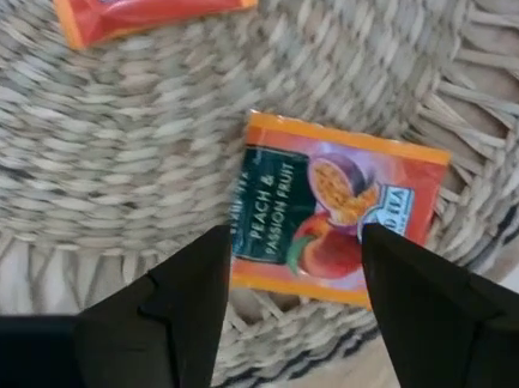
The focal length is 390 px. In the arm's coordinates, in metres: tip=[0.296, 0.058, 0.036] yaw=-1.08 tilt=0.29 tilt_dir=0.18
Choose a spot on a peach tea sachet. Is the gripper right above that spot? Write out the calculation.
Peach tea sachet: at (339, 217)
Where the gripper would land: (283, 221)
Gap right in the picture ~ 0.021 m
Gap up in the picture ~ 0.001 m
Picture right, in the arm's axes = (cos(yaw), sin(yaw)) = (cos(-1.08), sin(-1.08)) = (0.471, -0.882)
Picture up, in the arm's axes = (-sin(yaw), cos(yaw)) = (0.882, 0.471)
Move = gap right * picture right + gap up * picture up = 0.021 * (0.471, -0.882) + 0.001 * (0.882, 0.471) = (0.011, -0.018) m
Target = tip + move = (0.296, 0.058) + (0.011, -0.018) = (0.307, 0.040) m
Distance to move = sqrt(0.011**2 + (-0.018)**2) = 0.021 m
Lined up (within 0.02 m)? 0.021 >= 0.02, so no
